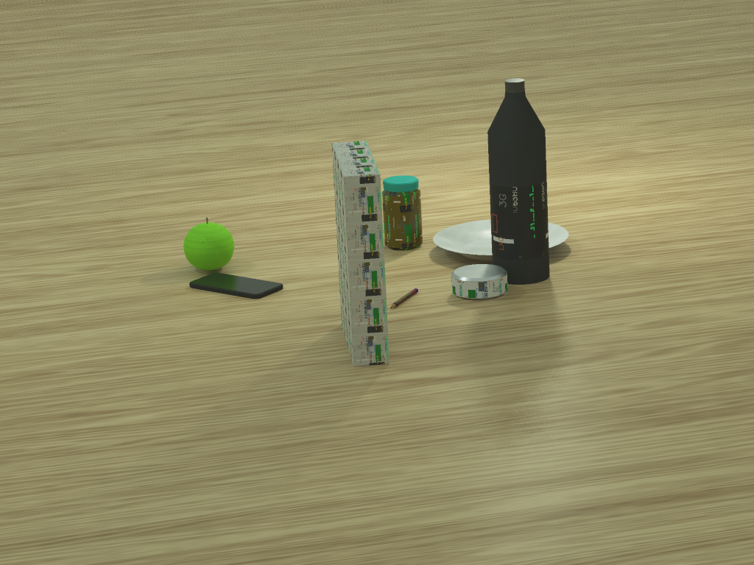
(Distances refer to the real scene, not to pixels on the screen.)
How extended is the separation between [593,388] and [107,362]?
71.2cm

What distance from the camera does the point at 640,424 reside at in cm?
332.7

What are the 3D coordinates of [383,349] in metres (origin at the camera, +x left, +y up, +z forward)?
(-0.010, -0.094, 3.609)

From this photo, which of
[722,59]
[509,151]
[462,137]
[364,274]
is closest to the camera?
[364,274]

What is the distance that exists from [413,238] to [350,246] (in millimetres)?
617

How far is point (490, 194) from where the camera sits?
3955 millimetres

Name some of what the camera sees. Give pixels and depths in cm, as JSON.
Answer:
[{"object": "can", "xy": [479, 282], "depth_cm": 387.8}, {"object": "box", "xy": [361, 253], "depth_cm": 356.7}]

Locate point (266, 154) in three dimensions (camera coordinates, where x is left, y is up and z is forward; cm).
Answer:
(20.8, 24.1, 486.7)

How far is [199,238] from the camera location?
13.396ft

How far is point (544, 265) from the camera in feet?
13.021

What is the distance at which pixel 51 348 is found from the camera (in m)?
3.763

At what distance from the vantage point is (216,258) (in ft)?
13.410

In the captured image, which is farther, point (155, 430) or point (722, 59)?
point (722, 59)

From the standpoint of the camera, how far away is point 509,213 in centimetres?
393.1

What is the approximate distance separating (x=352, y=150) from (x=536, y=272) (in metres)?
0.433

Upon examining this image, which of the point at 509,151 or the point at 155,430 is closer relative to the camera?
the point at 155,430

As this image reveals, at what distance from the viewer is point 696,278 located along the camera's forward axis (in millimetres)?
3946

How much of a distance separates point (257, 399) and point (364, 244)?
264 millimetres
